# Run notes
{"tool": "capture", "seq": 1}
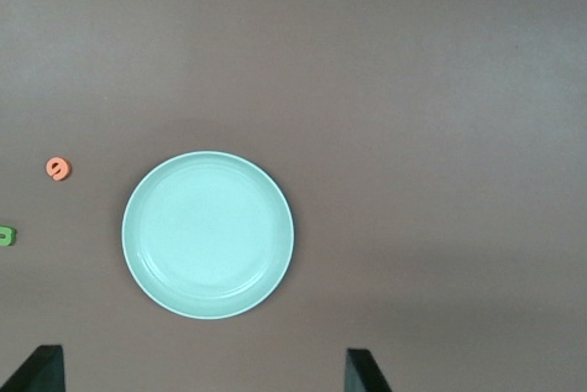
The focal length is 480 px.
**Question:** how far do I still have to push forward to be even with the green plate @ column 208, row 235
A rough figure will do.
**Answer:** Approximately 0.40 meters.

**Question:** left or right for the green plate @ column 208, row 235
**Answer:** Left.

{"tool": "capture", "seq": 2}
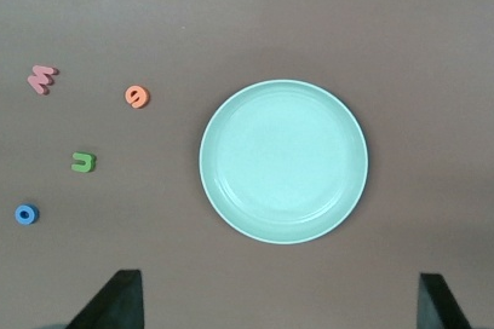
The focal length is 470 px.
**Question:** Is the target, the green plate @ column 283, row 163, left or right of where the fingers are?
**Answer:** Left.

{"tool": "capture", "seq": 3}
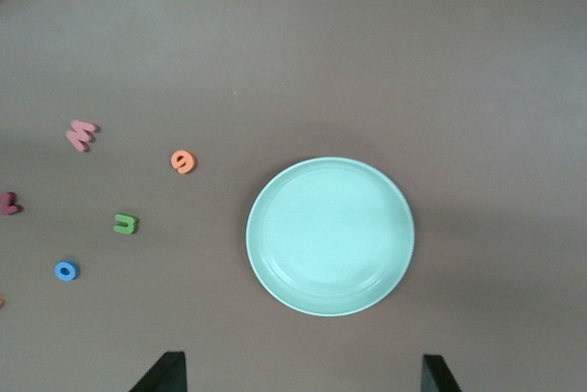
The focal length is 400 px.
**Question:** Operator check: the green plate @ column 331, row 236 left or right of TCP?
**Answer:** Right.

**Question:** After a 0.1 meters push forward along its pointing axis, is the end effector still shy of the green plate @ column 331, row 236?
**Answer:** Yes.

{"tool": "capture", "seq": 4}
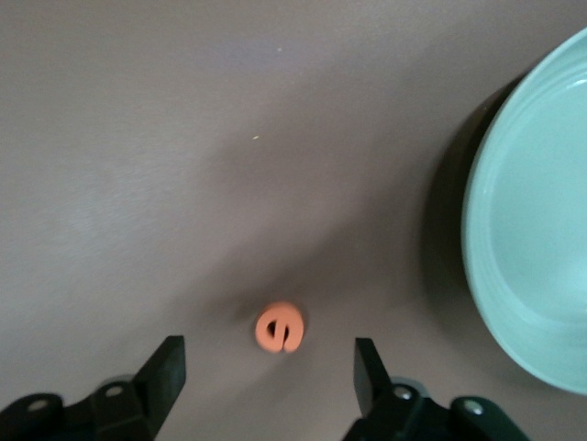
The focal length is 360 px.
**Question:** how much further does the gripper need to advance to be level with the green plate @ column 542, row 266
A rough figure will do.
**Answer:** Approximately 0.03 meters.

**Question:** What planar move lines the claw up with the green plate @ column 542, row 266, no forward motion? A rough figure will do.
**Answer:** Right: 0.15 meters, up: 0.03 meters.

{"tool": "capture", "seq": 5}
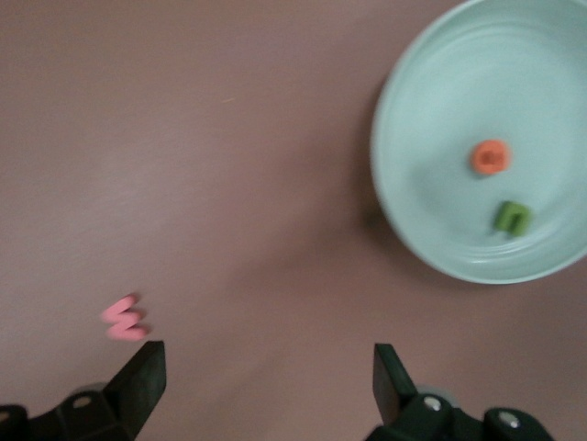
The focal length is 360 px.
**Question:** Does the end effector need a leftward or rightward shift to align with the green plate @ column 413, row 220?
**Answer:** Right.

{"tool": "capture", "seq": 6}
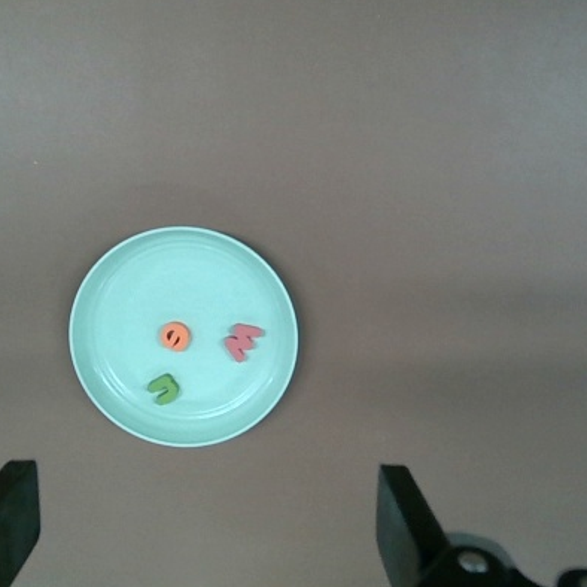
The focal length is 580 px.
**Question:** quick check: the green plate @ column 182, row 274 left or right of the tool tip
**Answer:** Left.

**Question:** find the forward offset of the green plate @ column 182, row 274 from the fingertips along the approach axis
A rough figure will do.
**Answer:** Approximately 0.35 meters.

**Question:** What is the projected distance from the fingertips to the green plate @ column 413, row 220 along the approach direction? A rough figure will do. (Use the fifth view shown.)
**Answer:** Approximately 0.10 meters.

